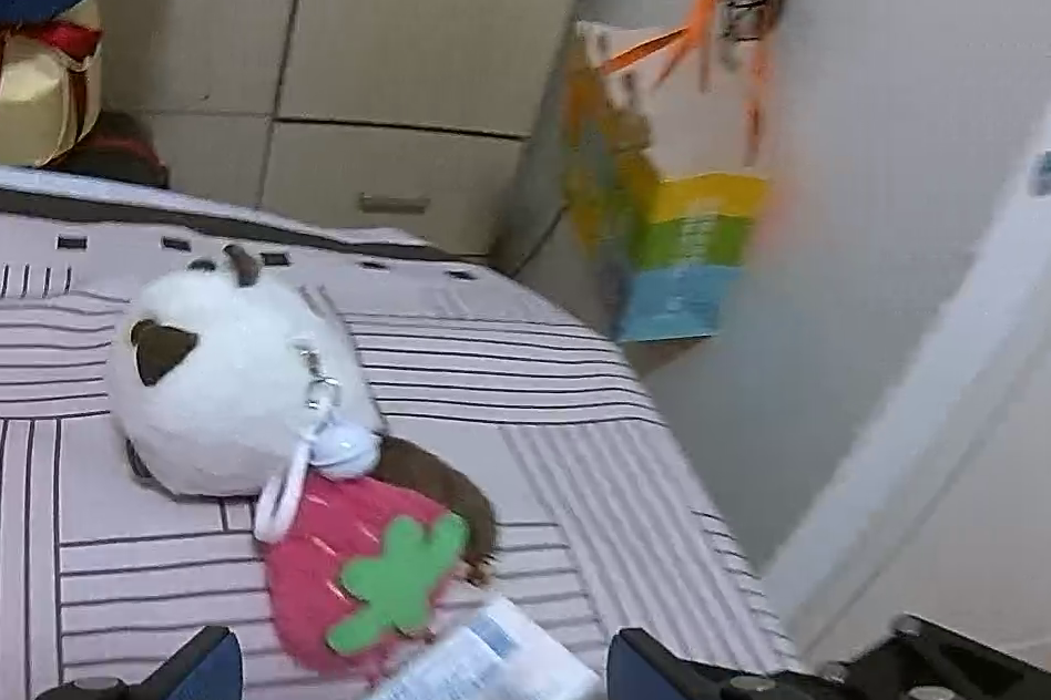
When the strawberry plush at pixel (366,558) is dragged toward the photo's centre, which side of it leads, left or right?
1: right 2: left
1: right
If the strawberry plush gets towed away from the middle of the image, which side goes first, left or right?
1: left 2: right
1: left
